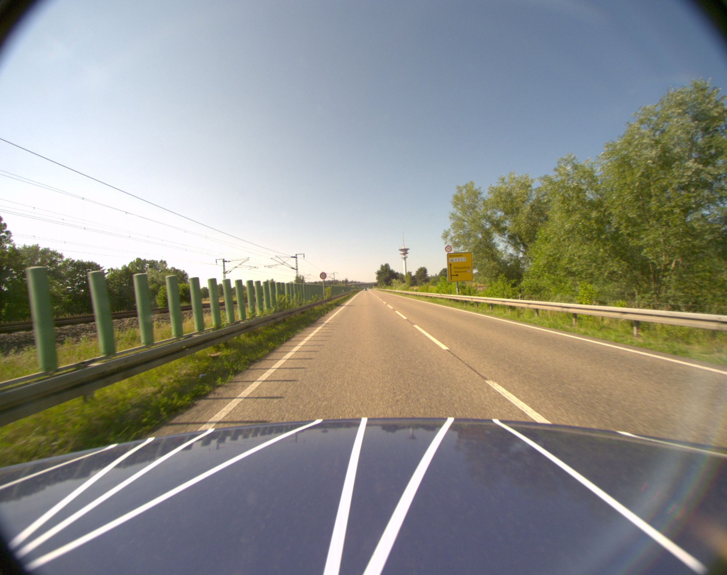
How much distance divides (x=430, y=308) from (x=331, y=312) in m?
6.97

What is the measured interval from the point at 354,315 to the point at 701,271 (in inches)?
591

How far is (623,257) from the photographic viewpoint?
1140 cm

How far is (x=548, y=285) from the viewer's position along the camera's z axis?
1659cm

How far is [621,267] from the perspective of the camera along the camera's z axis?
10.8 metres

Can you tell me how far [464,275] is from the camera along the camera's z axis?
21956 millimetres

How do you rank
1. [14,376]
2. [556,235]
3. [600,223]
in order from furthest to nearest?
[556,235]
[600,223]
[14,376]

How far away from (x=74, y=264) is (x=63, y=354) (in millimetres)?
102249

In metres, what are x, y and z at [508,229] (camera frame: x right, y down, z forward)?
(12.82, -5.39, 22.75)

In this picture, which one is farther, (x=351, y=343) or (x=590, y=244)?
(x=590, y=244)

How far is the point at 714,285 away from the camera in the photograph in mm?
10028

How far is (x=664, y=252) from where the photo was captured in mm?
9937

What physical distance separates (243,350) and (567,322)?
1097 cm

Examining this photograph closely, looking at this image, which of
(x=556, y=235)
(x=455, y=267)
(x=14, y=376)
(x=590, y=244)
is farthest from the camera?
(x=455, y=267)

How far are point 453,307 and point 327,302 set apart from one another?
10167mm

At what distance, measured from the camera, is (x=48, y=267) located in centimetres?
6563

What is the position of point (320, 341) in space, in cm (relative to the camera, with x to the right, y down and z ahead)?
(-140, 162, 809)

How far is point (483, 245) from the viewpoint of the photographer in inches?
874

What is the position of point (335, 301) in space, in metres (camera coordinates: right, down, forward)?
(-3.22, 1.21, 27.48)

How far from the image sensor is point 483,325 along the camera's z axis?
33.2ft

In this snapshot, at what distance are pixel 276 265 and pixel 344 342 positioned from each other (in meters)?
41.3

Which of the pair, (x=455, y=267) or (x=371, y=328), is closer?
(x=371, y=328)

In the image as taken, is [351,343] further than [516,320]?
No
